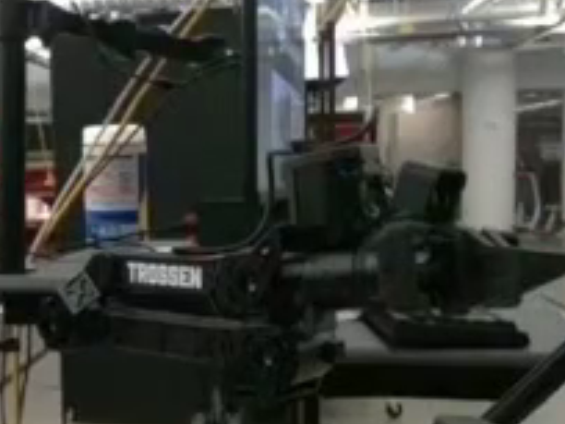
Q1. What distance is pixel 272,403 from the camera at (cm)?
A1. Around 73.4 cm

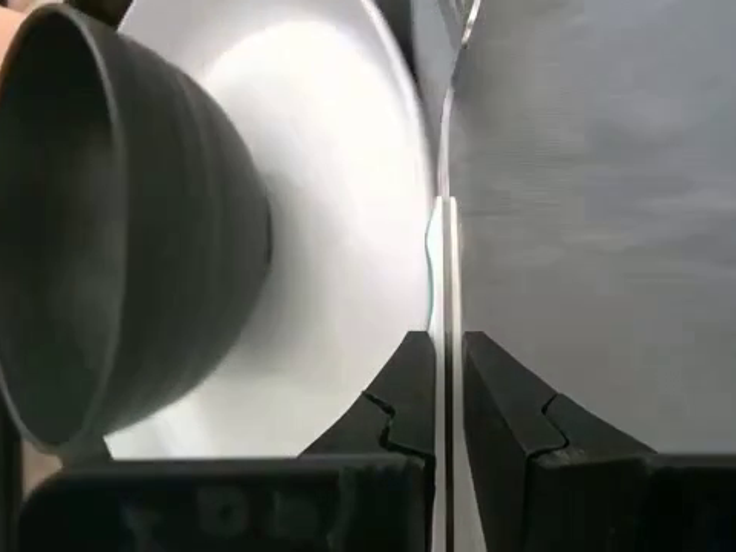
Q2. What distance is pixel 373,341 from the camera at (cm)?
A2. Around 17.2 cm

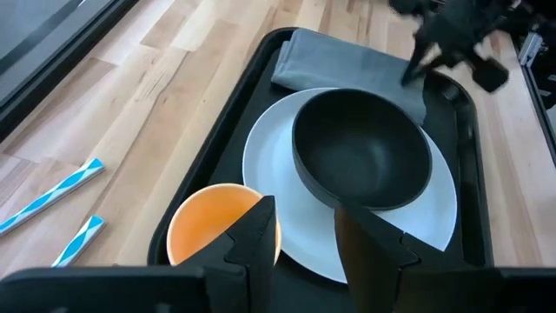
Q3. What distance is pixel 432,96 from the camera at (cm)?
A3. Around 45.7 cm

